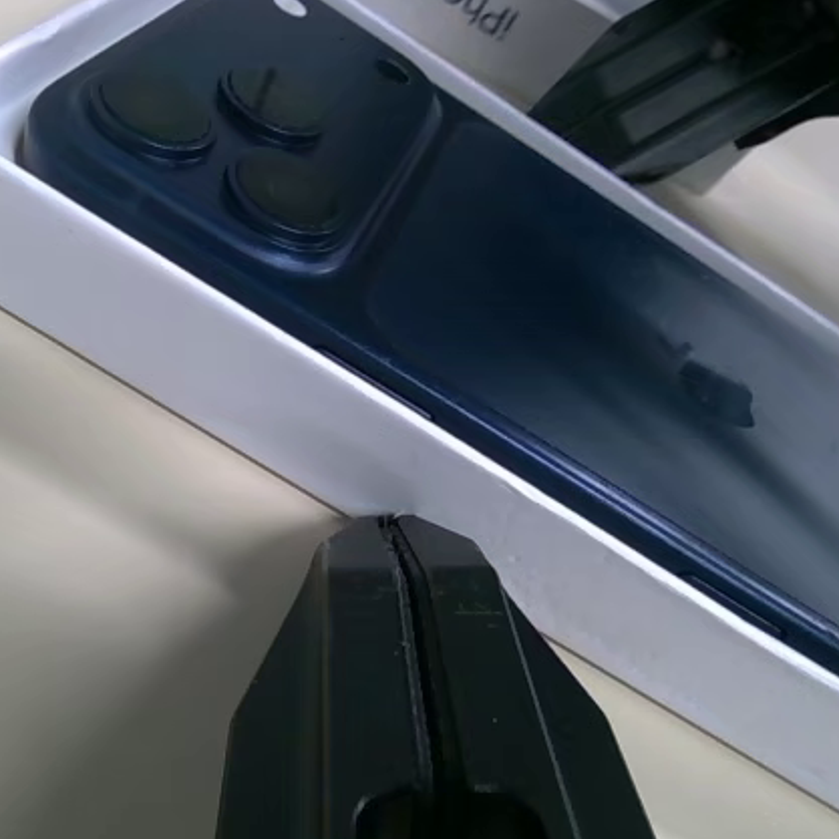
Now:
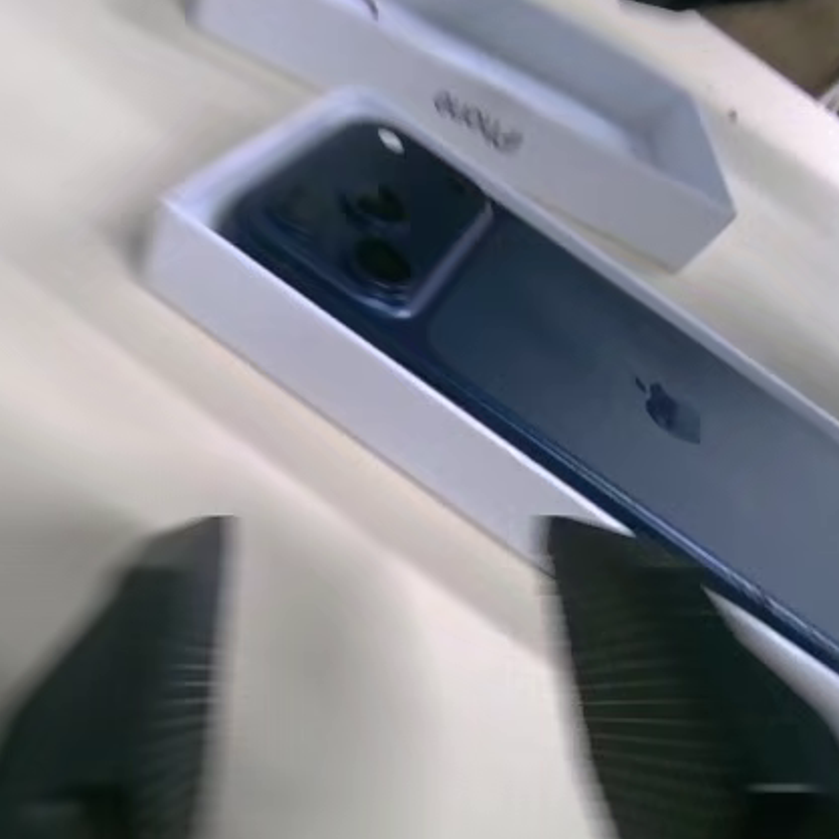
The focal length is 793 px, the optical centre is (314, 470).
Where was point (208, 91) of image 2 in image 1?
out of view
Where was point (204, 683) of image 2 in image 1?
on the gripper
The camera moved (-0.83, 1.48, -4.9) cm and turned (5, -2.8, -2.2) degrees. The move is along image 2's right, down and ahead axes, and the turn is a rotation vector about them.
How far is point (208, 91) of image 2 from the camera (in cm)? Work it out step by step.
Match in image 1: out of view, so can't triangulate
Estimated depth ≈ 22.7 cm
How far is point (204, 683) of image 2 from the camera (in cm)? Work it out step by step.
Match in image 1: it moves with the camera, so can't triangulate
Estimated depth ≈ 8.3 cm
